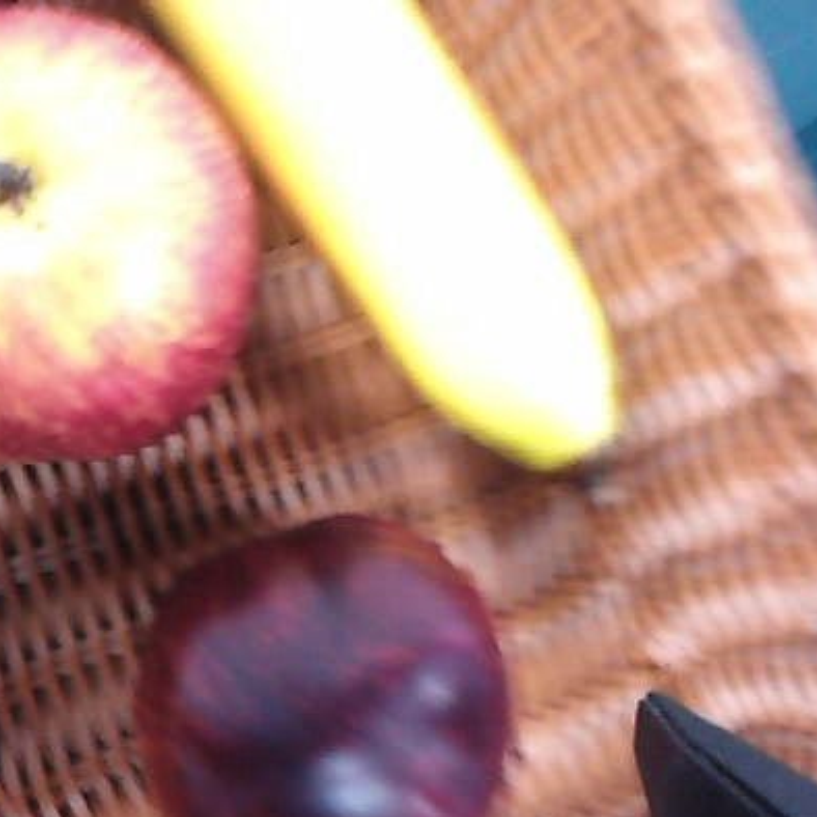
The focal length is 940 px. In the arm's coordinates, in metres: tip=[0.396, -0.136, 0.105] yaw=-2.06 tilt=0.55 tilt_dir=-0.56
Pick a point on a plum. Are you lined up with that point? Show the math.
Plum: at (324, 703)
Where the gripper would land: (325, 724)
Error right in the image ≈ -0.001 m
Error up in the image ≈ 0.003 m
Image right, in the arm's axes = (cos(yaw), sin(yaw)) = (cos(-2.06), sin(-2.06)) = (-0.470, -0.883)
Image up, in the arm's axes = (-sin(yaw), cos(yaw)) = (0.883, -0.470)
Move = error right × image right + error up × image up = -0.001 × (-0.470, -0.883) + 0.003 × (0.883, -0.470) = (0.003, -0.001) m
Target = tip + move = (0.396, -0.136) + (0.003, -0.001) = (0.399, -0.137) m
Length of the move = √(0.003² + (-0.001)²) = 0.003 m
Lined up (within 0.02 m)? 0.003 < 0.02, so yes
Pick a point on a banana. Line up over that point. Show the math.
Banana: at (397, 208)
Where the gripper would land: (325, 724)
Error right in the image ≈ 0.013 m
Error up in the image ≈ 0.084 m
Image right, in the arm's axes = (cos(yaw), sin(yaw)) = (cos(-2.06), sin(-2.06)) = (-0.470, -0.883)
Image up, in the arm's axes = (-sin(yaw), cos(yaw)) = (0.883, -0.470)
Move = error right × image right + error up × image up = 0.013 × (-0.470, -0.883) + 0.084 × (0.883, -0.470) = (0.068, -0.051) m
Target = tip + move = (0.396, -0.136) + (0.068, -0.051) = (0.464, -0.187) m
Length of the move = √(0.068² + (-0.051)²) = 0.085 m
Already lined up (within 0.02 m)? 0.085 ≥ 0.02, so no
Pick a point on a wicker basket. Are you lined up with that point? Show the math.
Wicker basket: at (718, 521)
Where the gripper would land: (325, 724)
Error right in the image ≈ 0.072 m
Error up in the image ≈ 0.034 m
Image right, in the arm's axes = (cos(yaw), sin(yaw)) = (cos(-2.06), sin(-2.06)) = (-0.470, -0.883)
Image up, in the arm's axes = (-sin(yaw), cos(yaw)) = (0.883, -0.470)
Move = error right × image right + error up × image up = 0.072 × (-0.470, -0.883) + 0.034 × (0.883, -0.470) = (-0.004, -0.080) m
Target = tip + move = (0.396, -0.136) + (-0.004, -0.080) = (0.392, -0.216) m
Length of the move = √((-0.004)² + (-0.080)²) = 0.080 m
Lined up (within 0.02 m)? 0.080 ≥ 0.02, so no
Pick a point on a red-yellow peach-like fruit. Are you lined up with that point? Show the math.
Red-yellow peach-like fruit: at (23, 227)
Where the gripper would land: (325, 724)
Error right in the image ≈ -0.041 m
Error up in the image ≈ 0.067 m
Image right, in the arm's axes = (cos(yaw), sin(yaw)) = (cos(-2.06), sin(-2.06)) = (-0.470, -0.883)
Image up, in the arm's axes = (-sin(yaw), cos(yaw)) = (0.883, -0.470)
Move = error right × image right + error up × image up = -0.041 × (-0.470, -0.883) + 0.067 × (0.883, -0.470) = (0.078, 0.005) m
Target = tip + move = (0.396, -0.136) + (0.078, 0.005) = (0.474, -0.131) m
Length of the move = √(0.078² + 0.005²) = 0.078 m
Lined up (within 0.02 m)? 0.078 ≥ 0.02, so no
